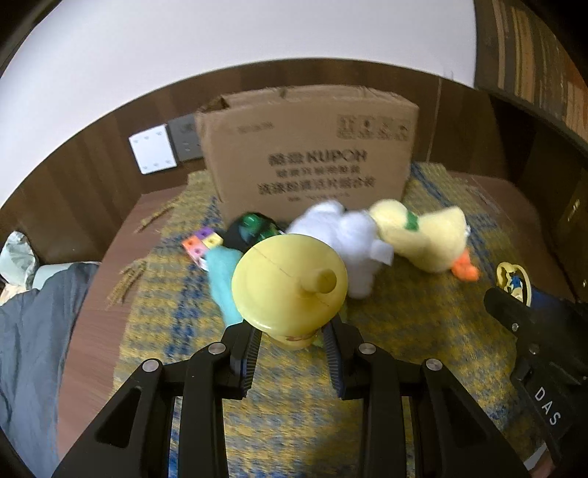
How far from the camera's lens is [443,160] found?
0.384 m

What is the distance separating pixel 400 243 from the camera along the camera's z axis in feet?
0.598

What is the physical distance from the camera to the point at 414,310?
190 mm

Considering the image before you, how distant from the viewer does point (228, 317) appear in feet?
0.537

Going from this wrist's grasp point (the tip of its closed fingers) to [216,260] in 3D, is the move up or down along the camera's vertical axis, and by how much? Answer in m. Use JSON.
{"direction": "up", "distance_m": 0.027}

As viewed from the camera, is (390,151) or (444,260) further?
(390,151)

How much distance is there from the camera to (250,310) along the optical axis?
2.87 inches

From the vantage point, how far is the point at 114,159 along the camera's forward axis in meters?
0.347

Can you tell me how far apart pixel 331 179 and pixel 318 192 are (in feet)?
0.072

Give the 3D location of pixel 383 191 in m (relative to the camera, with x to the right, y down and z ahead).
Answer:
(0.114, -0.072, 0.257)

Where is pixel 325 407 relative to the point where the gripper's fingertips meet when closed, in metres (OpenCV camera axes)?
(0.026, 0.086, 0.012)

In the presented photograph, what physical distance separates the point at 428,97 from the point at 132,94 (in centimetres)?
57.3

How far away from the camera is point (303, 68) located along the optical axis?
0.273m

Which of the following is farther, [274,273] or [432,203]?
[432,203]

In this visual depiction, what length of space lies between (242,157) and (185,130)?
0.700 ft

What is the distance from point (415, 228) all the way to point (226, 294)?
0.184 metres

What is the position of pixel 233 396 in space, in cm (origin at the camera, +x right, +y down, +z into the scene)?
(-2.0, 5.0, 6.4)

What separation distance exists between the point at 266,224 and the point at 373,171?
5.36 inches

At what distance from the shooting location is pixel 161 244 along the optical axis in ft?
0.919

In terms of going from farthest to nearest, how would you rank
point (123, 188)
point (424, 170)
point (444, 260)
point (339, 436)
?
point (123, 188) > point (424, 170) > point (444, 260) > point (339, 436)

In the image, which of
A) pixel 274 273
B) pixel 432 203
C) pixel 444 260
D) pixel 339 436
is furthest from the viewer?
pixel 432 203

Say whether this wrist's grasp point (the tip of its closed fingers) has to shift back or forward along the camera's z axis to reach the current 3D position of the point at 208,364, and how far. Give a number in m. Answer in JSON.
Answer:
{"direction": "back", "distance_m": 0.065}

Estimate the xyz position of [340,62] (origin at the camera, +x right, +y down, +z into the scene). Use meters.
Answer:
(0.078, -0.298, 0.263)

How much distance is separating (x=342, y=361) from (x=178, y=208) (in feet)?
1.174

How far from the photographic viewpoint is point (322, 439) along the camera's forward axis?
0.123m

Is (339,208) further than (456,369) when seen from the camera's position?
Yes

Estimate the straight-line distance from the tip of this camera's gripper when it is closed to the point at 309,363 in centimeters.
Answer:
7.2
